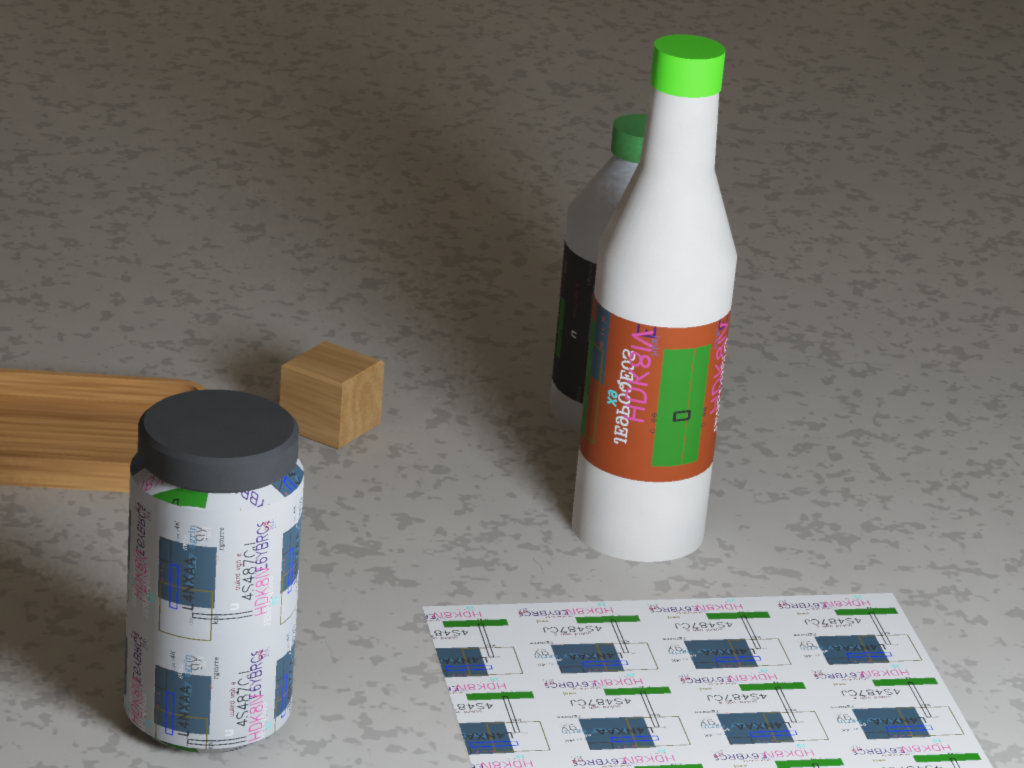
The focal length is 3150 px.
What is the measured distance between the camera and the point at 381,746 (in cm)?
124.3

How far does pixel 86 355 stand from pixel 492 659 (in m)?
0.328

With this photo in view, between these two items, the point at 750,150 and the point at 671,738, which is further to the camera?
the point at 750,150

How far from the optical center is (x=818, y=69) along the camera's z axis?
1978 millimetres

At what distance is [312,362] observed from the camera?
1.469 meters

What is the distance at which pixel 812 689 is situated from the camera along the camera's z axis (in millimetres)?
1307

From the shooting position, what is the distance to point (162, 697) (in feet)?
3.988

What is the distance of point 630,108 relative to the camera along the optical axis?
74.48 inches

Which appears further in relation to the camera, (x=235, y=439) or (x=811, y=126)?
(x=811, y=126)

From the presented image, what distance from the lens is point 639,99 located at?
190.7 cm

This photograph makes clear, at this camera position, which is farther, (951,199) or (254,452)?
(951,199)

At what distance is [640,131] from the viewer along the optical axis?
145.5cm

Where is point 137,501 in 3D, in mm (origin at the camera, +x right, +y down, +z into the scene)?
(-142, 45, 1191)

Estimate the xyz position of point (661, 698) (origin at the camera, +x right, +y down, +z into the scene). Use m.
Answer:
(0.061, 0.129, 1.291)

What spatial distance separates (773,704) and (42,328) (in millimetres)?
460

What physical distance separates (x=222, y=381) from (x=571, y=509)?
198 mm

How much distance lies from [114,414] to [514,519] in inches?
7.91
